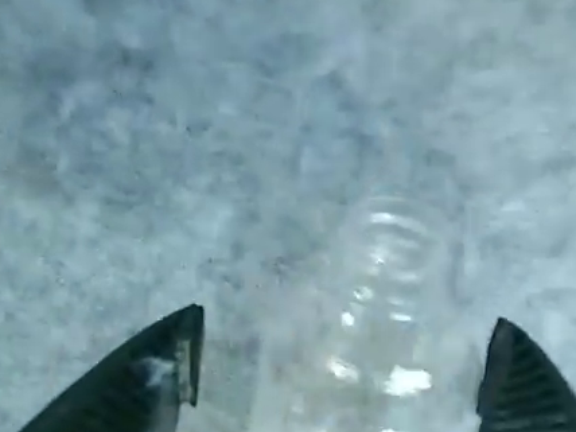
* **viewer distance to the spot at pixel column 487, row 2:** 107mm.
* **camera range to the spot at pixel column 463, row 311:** 137mm.
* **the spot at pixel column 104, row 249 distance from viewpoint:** 133mm.
